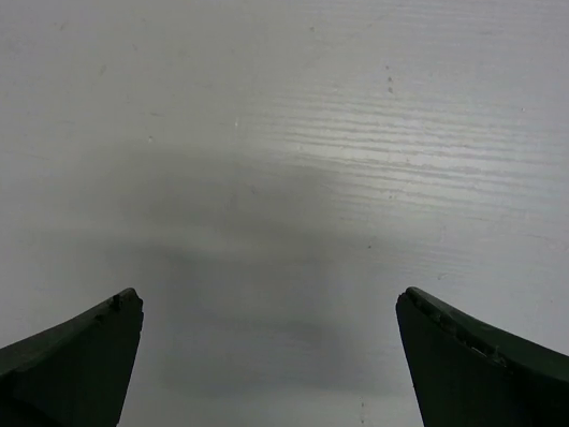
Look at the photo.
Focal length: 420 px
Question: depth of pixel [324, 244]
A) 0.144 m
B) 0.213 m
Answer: B

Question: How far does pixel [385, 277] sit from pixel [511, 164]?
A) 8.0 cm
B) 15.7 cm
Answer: A

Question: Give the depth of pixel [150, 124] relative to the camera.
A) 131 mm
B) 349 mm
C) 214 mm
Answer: C

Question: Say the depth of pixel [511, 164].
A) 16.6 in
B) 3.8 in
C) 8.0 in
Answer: C

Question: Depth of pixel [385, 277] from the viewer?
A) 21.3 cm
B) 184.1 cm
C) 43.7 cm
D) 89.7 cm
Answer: A

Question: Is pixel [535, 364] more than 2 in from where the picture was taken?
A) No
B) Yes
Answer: B

